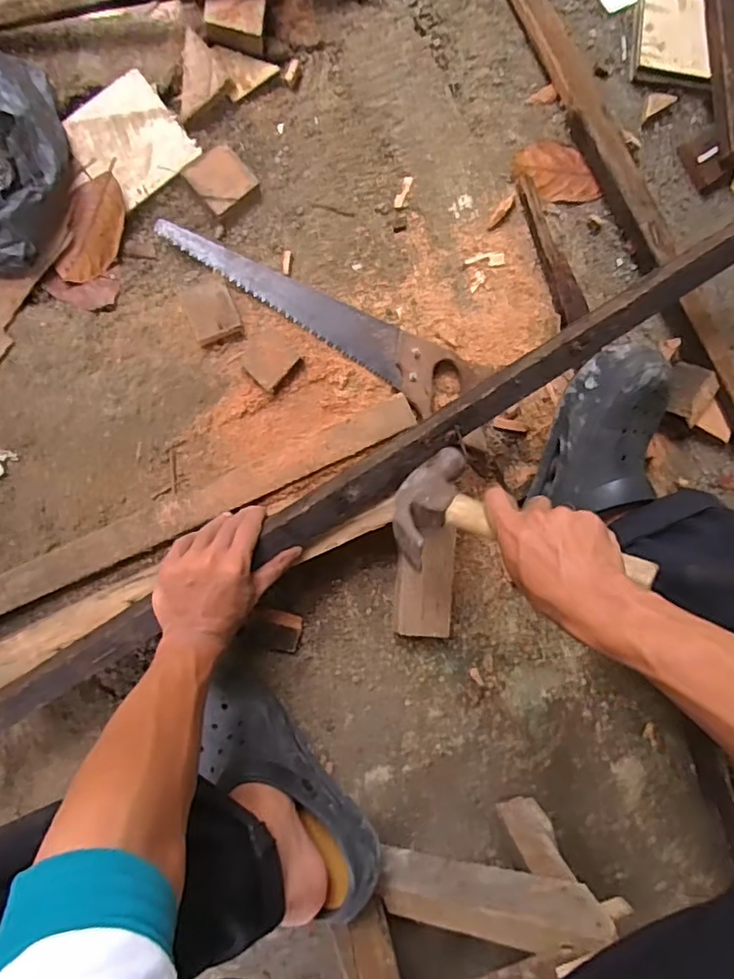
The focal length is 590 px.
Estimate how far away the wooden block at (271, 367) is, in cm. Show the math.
Edges: (248, 342), (288, 377)
Actual size ≈ 5.9 cm
Size in the image = √((288 - 248)² + (377 - 342)²) = 53 px
Distance = focal length × actual size / size in the image = 590 × 5.9 / 53 = 65.7 cm
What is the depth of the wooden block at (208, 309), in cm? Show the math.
Edges: (196, 284), (222, 342)
Actual size ≈ 7.0 cm
Size in the image = √((222 - 196)² + (342 - 284)²) = 64 px
Distance = focal length × actual size / size in the image = 590 × 7.0 / 64 = 64.5 cm
